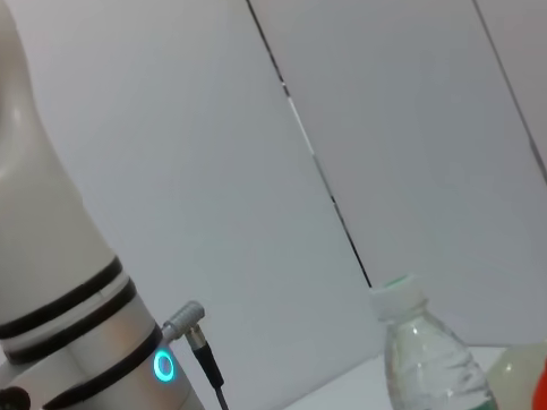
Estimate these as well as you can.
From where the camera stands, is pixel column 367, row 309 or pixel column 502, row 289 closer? Pixel column 502, row 289
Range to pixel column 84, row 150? Roughly 899 millimeters
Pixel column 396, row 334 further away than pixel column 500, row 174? No
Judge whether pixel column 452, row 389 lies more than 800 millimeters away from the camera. No
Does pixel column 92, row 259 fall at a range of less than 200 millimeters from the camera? No
